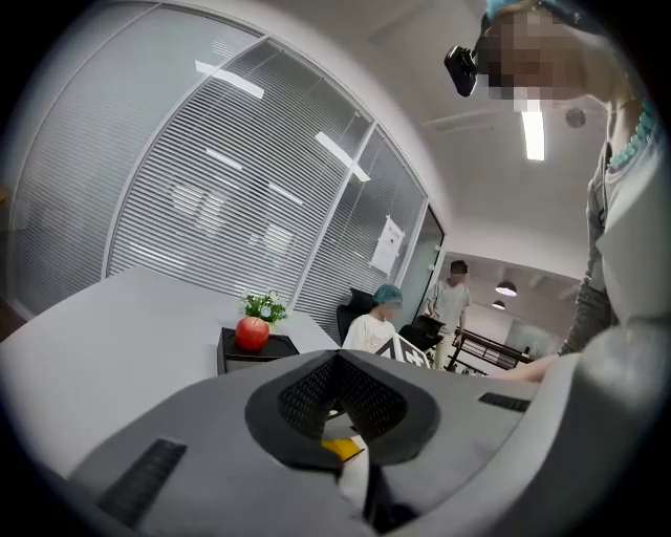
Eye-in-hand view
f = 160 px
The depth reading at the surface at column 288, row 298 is 101.1 centimeters.
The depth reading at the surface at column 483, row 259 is 191.9 centimeters.
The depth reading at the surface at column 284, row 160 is 81.3 centimeters.
